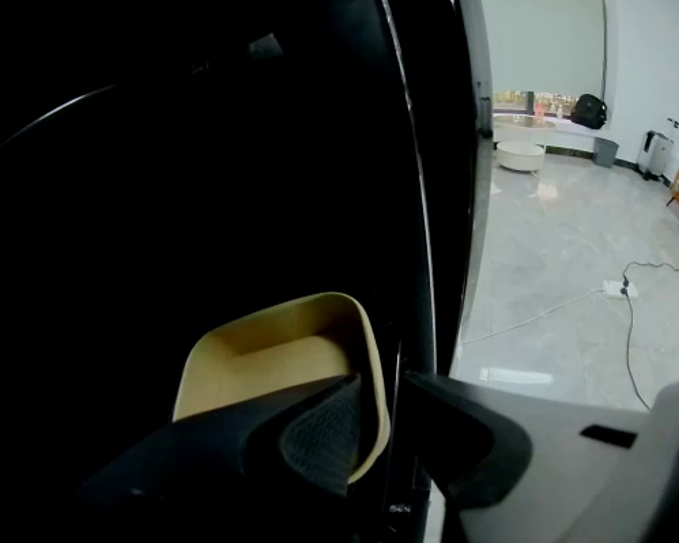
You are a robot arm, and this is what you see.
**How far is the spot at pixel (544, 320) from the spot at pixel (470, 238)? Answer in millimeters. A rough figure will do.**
932 mm

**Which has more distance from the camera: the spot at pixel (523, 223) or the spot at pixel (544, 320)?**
the spot at pixel (523, 223)

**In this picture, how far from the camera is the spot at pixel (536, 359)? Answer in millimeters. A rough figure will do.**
542 mm

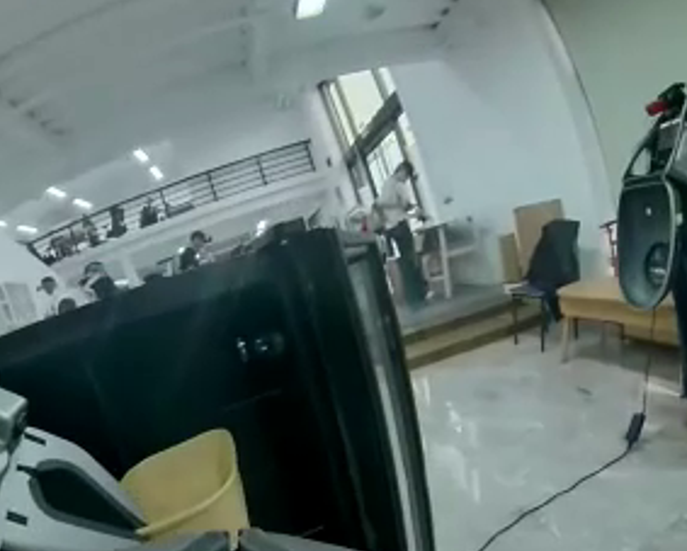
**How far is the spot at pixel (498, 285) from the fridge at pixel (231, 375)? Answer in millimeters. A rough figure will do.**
3690 mm

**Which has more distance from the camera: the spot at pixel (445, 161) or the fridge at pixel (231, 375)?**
the spot at pixel (445, 161)

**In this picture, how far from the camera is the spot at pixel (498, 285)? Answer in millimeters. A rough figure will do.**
3719 mm

